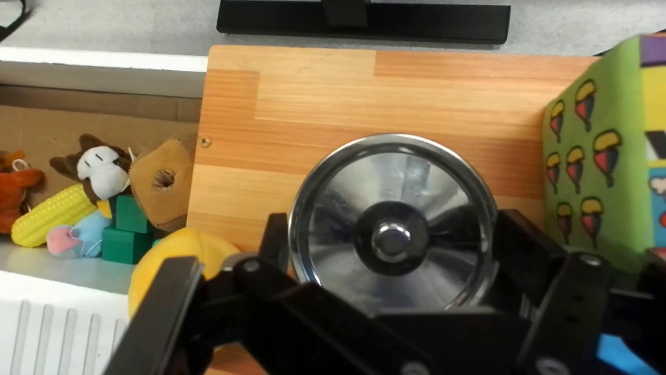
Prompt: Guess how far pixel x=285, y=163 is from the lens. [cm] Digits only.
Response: 23.3

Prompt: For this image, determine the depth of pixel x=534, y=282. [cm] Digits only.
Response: 13.2

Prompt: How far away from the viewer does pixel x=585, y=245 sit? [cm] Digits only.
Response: 15.8

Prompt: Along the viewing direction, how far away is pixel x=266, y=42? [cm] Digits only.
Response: 83.8

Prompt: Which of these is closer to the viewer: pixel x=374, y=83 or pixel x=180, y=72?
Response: pixel x=374, y=83

